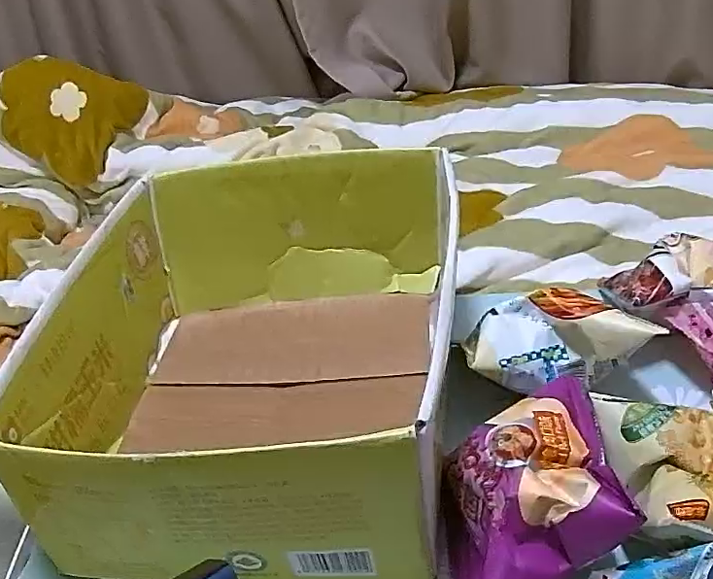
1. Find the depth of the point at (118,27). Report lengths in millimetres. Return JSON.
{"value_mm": 1583}
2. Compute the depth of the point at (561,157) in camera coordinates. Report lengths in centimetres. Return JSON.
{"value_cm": 117.7}
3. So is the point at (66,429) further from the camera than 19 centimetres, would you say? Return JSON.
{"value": true}
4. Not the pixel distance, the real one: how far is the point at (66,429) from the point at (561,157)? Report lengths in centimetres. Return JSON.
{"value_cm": 96.4}
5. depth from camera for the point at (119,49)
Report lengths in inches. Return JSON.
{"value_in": 63.7}
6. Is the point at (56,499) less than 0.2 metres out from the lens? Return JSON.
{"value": false}
